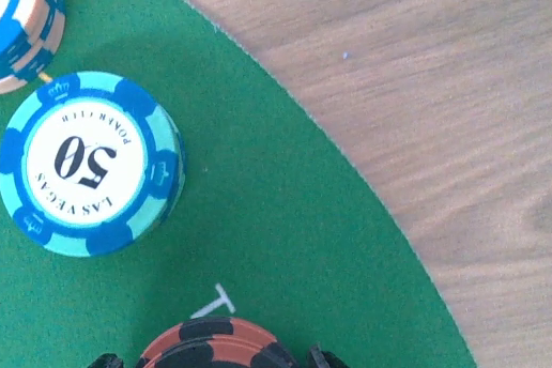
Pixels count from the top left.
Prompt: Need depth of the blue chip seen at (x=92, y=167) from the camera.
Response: Roughly 88 millimeters from the viewpoint.

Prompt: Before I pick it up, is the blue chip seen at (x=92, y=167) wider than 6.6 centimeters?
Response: Nope

